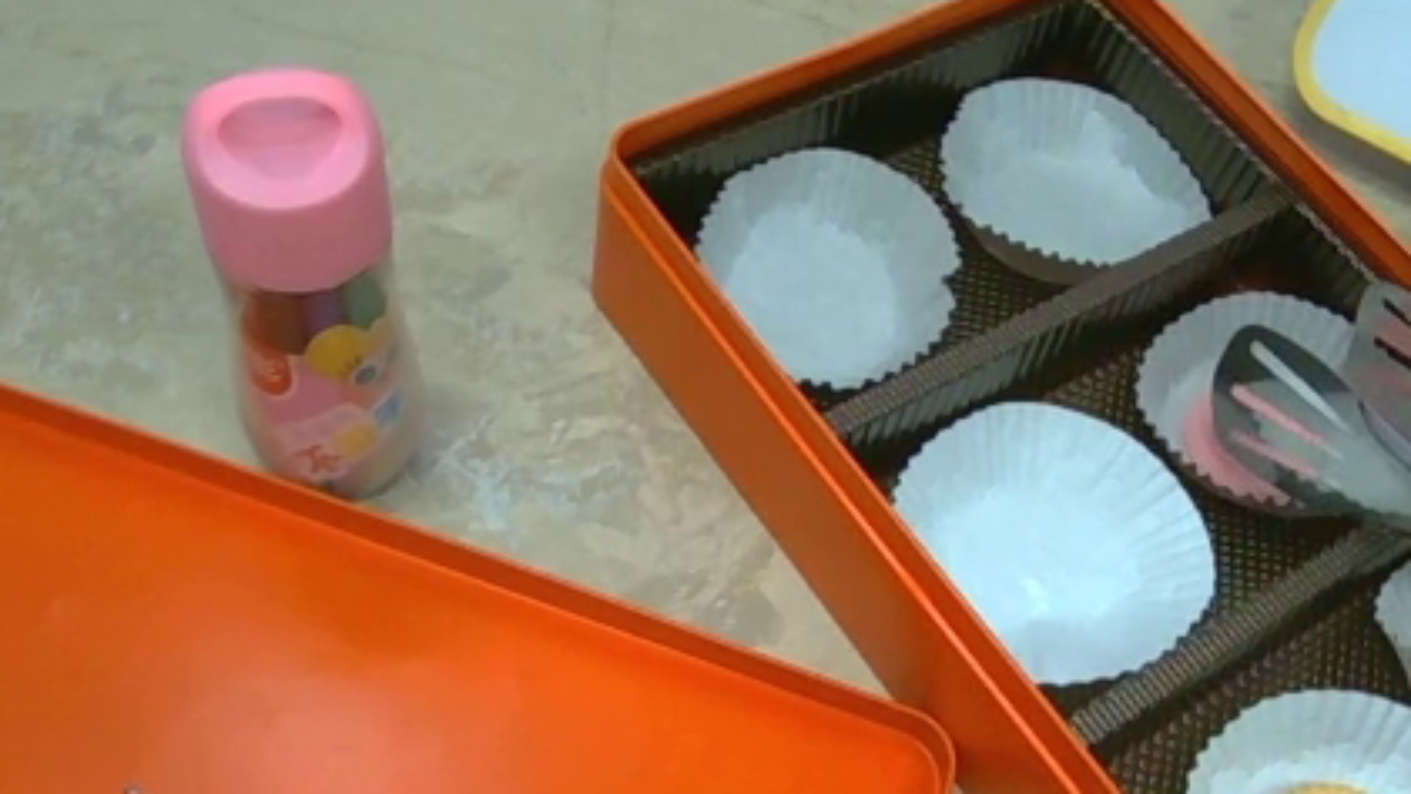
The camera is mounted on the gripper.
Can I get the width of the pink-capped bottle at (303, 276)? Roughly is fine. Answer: 0.04 m
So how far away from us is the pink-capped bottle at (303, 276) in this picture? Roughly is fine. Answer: It's 0.32 m away.
